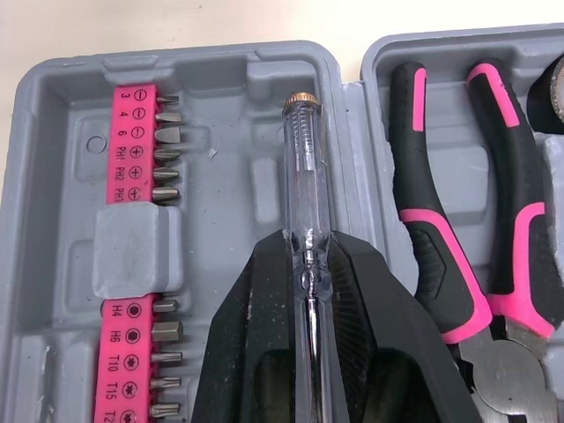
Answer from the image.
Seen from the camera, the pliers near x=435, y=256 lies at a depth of 0.111 m.
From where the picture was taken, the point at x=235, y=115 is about 0.134 m away.
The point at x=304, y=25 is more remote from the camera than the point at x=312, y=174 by 0.044 m.
